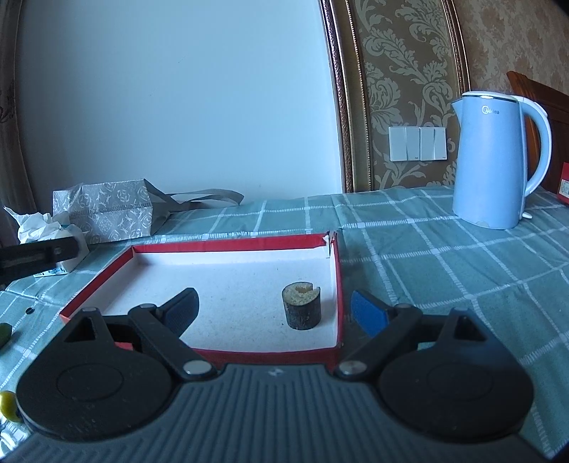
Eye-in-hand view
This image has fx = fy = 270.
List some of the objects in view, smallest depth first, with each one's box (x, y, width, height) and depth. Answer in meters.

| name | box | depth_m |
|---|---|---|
| red and white box | [60, 234, 283, 135] | 0.317 |
| gray patterned paper bag | [53, 179, 190, 65] | 0.482 |
| white wall switch | [420, 127, 15, 34] | 0.575 |
| white wall switch | [405, 127, 15, 34] | 0.577 |
| white wall switch | [434, 127, 13, 33] | 0.577 |
| white wall switch | [388, 126, 19, 35] | 0.587 |

